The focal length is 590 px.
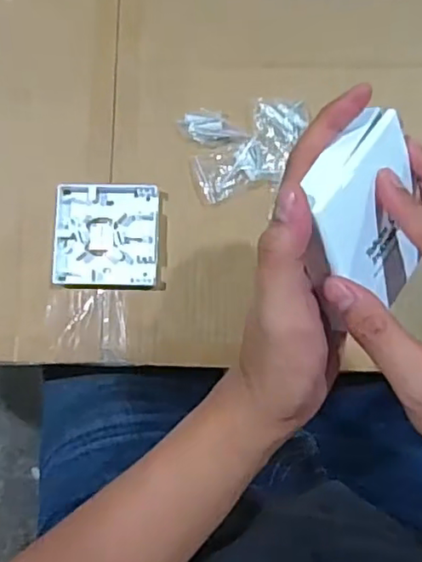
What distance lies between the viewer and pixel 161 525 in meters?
0.322

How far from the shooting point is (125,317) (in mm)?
507

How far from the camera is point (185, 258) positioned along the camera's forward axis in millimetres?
506

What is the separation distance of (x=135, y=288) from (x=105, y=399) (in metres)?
0.100

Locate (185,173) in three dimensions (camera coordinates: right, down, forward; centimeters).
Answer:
(-2.2, -9.4, 51.1)

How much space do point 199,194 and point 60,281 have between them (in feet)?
0.461

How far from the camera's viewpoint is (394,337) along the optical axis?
274 mm

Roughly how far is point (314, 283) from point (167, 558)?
0.175m

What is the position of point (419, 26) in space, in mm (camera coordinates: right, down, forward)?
(190, -232, 533)

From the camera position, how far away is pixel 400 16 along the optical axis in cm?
53.4

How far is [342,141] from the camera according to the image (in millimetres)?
296

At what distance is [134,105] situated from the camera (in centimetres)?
52.1

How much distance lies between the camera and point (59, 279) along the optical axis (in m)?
0.504

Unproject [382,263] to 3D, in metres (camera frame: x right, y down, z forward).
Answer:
(0.088, -0.009, 0.303)

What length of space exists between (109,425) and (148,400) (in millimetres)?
38

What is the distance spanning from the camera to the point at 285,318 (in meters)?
0.271

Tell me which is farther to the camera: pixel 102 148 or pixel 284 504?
pixel 102 148

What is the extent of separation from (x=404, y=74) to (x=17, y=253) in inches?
15.46

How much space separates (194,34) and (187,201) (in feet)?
0.501
